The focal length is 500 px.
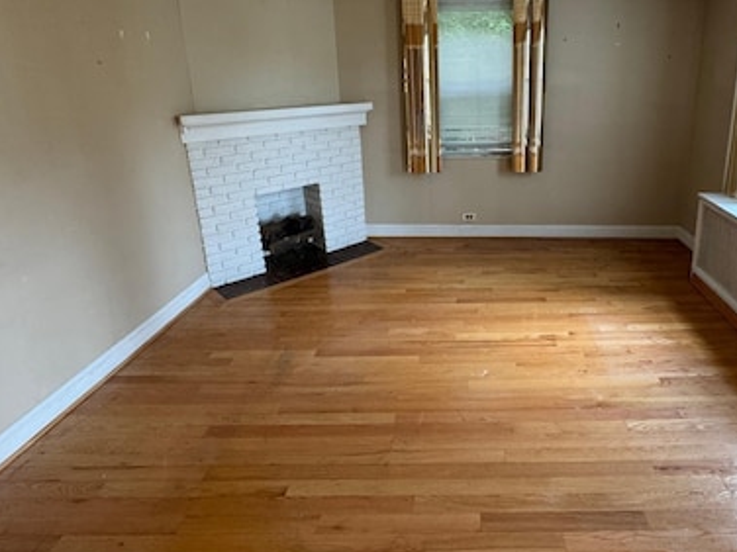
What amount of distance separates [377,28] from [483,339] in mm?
2835

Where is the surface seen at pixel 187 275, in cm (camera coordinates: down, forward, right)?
(-6, 388, -121)

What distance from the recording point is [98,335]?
3.08 metres

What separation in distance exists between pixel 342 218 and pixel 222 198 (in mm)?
1051

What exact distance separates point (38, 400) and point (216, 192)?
171 cm

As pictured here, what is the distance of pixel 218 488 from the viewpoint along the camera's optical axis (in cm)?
225

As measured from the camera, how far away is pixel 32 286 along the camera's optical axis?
2641 mm

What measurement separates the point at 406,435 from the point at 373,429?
0.16 m

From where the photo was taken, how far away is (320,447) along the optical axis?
7.82ft

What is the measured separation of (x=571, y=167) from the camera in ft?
13.7

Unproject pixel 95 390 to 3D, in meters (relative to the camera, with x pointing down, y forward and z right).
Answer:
(0.54, 3.02, -1.34)

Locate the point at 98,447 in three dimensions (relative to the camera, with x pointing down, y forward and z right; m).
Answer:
(0.70, 2.60, -1.11)

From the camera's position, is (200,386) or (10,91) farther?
(200,386)

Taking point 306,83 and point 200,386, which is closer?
point 200,386

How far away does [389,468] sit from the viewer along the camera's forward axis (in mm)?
2198

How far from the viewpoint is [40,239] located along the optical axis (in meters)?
2.66

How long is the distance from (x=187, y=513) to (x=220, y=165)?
7.97 feet

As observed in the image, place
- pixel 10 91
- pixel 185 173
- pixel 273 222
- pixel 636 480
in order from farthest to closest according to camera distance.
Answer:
pixel 273 222 → pixel 185 173 → pixel 10 91 → pixel 636 480

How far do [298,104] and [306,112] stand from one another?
0.70 feet

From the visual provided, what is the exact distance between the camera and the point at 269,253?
4576mm

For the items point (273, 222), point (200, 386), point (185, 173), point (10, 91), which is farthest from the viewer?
point (273, 222)

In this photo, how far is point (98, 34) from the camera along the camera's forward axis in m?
2.86

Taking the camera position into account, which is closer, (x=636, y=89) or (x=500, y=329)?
(x=500, y=329)
